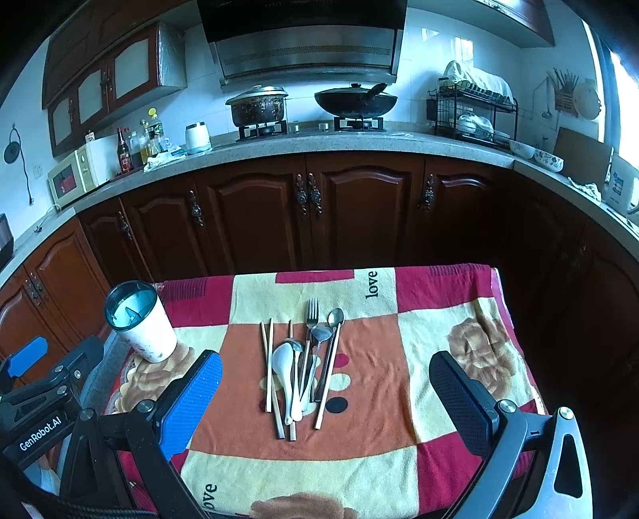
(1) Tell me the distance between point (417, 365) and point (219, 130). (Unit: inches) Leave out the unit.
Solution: 55.3
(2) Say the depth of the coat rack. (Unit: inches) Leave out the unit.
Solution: Not in view
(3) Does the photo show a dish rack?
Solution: Yep
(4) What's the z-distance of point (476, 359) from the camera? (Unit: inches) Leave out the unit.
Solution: 14.4
